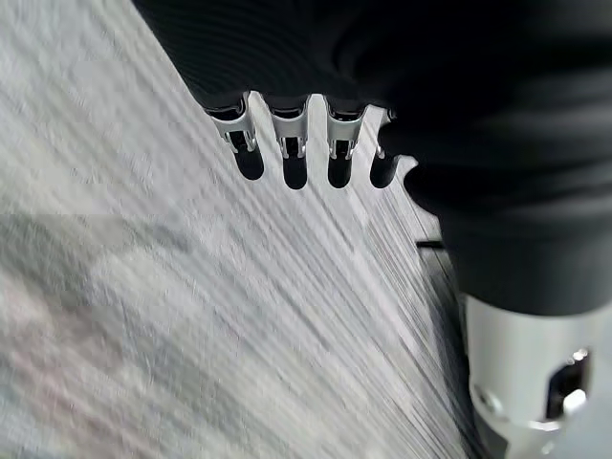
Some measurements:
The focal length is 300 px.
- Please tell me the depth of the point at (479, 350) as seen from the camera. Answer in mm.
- 73 mm
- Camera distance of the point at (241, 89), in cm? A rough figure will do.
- 9 cm
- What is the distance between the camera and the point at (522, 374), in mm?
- 66 mm
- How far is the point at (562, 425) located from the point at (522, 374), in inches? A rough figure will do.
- 1 in
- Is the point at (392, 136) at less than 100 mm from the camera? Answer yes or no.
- Yes
